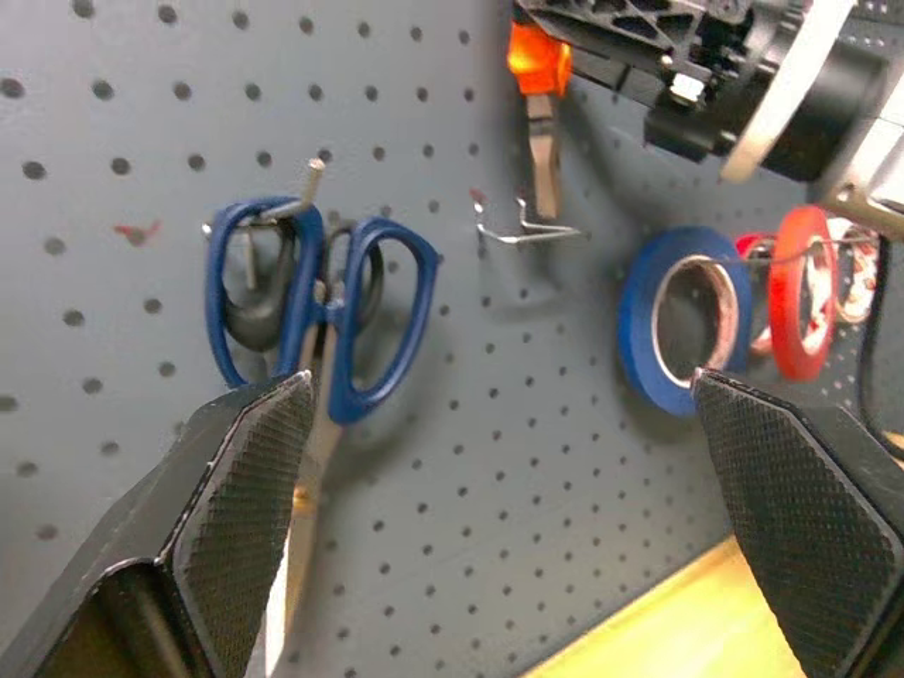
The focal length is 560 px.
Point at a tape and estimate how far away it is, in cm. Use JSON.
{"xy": [798, 352], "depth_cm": 34.8}
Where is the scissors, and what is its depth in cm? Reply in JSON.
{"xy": [328, 304], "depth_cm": 19.3}
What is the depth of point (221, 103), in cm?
21.0
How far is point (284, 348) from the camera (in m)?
0.185
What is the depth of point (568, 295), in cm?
30.7
